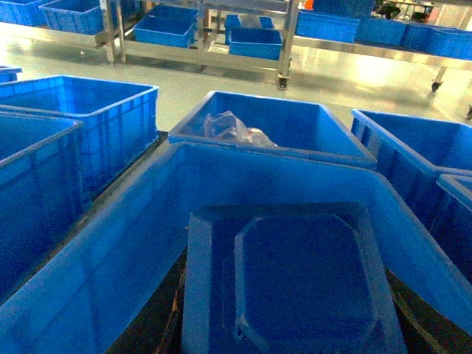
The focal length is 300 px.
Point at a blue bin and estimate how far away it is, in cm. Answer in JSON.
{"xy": [312, 134], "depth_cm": 88.9}
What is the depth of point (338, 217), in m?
0.070
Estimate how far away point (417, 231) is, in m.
0.311
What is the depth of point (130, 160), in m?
0.757
